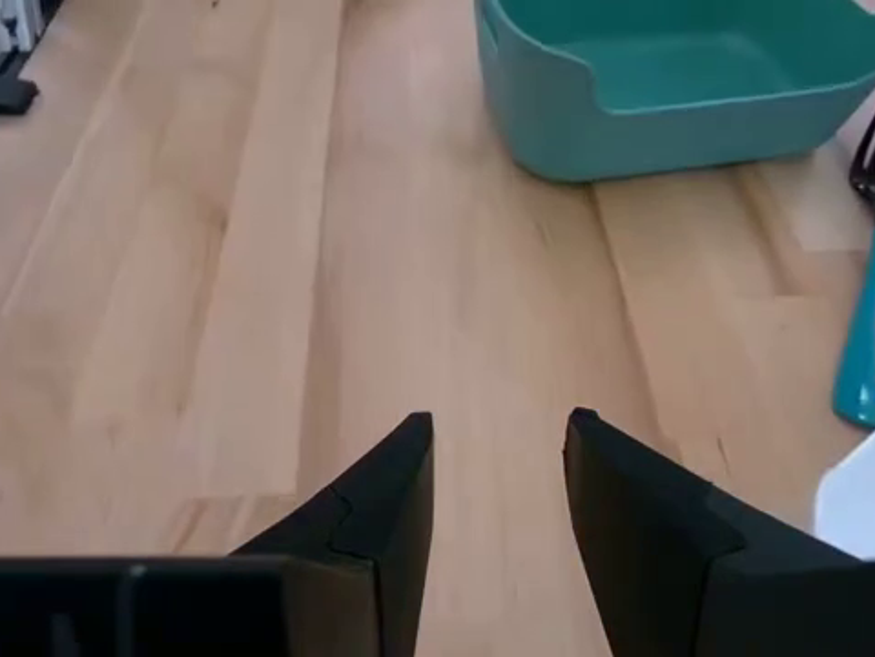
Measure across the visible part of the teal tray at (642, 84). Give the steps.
Physical size ≈ 17.8 cm
Edges: (487, 90), (870, 90)
Size in pixels = 870 − 487 = 383 px
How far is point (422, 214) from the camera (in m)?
0.291
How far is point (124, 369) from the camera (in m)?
0.240
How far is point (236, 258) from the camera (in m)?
0.275
